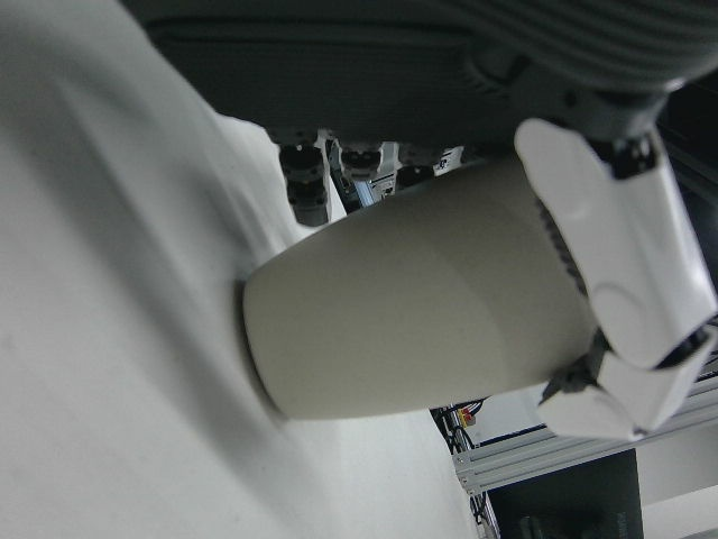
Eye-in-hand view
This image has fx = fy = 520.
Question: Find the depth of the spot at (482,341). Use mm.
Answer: 124 mm

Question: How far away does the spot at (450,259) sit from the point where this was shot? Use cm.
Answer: 12.4 cm

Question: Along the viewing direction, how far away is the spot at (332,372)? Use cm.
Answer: 14.5 cm

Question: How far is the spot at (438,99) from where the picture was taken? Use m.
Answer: 0.091 m

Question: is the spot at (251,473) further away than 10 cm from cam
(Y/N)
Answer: Y

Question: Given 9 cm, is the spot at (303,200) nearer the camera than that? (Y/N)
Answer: N

